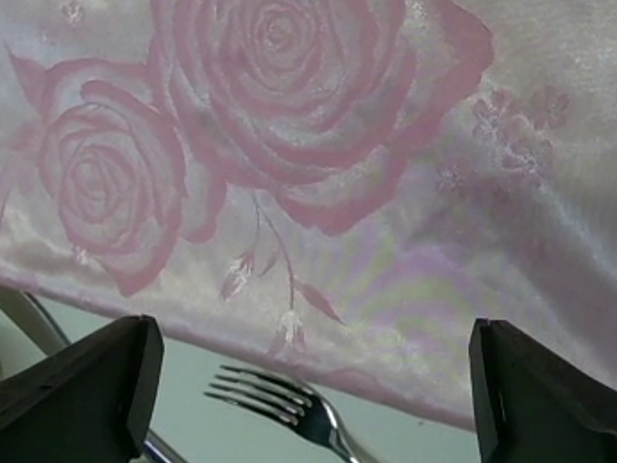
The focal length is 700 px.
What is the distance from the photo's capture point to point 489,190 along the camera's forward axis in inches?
9.79

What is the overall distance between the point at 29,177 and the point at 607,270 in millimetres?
261

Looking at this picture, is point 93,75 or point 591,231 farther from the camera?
point 93,75

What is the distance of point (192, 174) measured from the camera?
30.2cm

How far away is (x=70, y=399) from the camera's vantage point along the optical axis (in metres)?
0.11

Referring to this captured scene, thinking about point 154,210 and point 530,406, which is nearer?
point 530,406

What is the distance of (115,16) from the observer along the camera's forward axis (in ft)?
0.95

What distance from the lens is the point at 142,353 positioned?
0.15 m

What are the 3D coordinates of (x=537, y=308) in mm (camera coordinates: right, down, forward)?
(85, 28, 255)

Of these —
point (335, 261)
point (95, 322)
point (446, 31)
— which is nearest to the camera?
point (446, 31)

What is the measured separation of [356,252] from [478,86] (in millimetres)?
82

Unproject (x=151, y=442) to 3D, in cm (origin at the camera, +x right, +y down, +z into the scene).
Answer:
(-8.3, 11.2, 37.3)

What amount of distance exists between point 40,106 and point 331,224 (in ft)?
0.49

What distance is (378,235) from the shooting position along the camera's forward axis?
0.898 feet

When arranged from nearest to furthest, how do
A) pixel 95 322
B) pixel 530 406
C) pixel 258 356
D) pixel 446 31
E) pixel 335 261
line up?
pixel 530 406 < pixel 446 31 < pixel 335 261 < pixel 258 356 < pixel 95 322

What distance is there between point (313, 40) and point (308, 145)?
4.0 cm

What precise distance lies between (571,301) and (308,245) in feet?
0.34

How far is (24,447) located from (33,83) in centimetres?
26.0

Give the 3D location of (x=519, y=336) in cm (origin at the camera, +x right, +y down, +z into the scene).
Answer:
(3.9, 1.9, 12.7)

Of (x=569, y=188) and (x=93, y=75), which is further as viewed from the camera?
(x=93, y=75)

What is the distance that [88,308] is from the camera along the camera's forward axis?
345mm

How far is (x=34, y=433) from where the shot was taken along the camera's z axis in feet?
0.32

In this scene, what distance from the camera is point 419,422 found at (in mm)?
302
